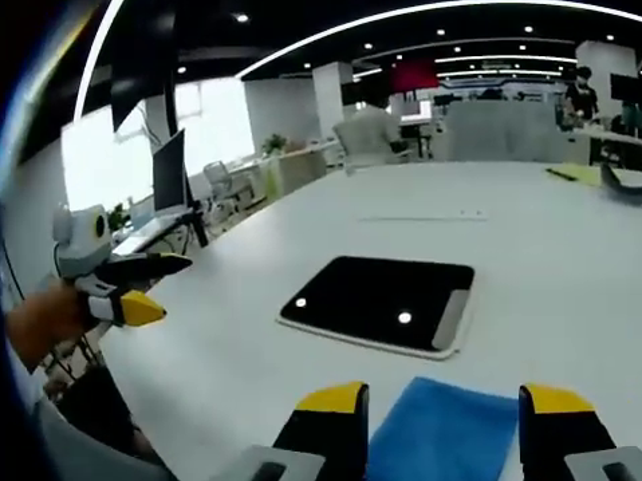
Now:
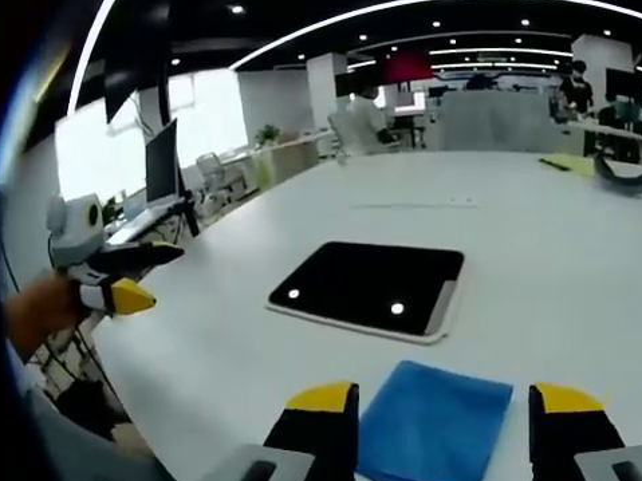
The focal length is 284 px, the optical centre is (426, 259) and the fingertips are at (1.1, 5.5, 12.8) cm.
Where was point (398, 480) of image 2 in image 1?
out of view
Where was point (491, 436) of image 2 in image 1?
[502, 450]
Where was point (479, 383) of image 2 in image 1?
[493, 400]
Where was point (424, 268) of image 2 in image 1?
[433, 282]
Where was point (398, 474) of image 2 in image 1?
out of view
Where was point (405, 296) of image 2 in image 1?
[412, 306]
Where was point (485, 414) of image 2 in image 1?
[498, 429]
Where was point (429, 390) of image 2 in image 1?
[442, 406]
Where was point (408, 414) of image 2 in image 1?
[422, 430]
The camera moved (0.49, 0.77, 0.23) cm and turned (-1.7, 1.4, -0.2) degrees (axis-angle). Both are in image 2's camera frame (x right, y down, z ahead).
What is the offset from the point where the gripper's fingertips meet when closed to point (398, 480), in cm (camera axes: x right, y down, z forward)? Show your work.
Match in image 1: out of view, so can't triangulate
Estimated depth ~ 13.5 cm
Right of the camera ~ -1.7 cm
Down from the camera ~ 13.6 cm
Offset = (right, down, depth) - fingertips = (-1.7, 13.6, 13.5) - (1.1, 5.5, 12.8) = (-2.8, 8.1, 0.7) cm
Between the fingers? no
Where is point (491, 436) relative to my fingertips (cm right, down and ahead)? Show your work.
Match in image 1: (502, 450)
Lens distortion: too large to triangulate
Estimated depth ~ 15.9 cm
Right of the camera ~ 4.3 cm
Down from the camera ~ 11.8 cm
Offset = (right, down, depth) - fingertips = (4.3, 11.8, 15.9) - (1.1, 5.5, 12.8) = (3.2, 6.3, 3.1) cm
Between the fingers? no
